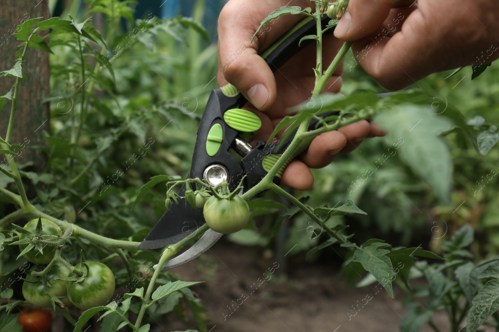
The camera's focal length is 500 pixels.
the tomato cluster near (x=64, y=288) - width (centimetres): 6
the pruning shears near (x=226, y=153) grasp width (centimetres): 6
grip width for the green tomato near (x=92, y=287) (centimetres): 3
distance from camera to the pruning shears near (x=226, y=153) (centimetres): 34
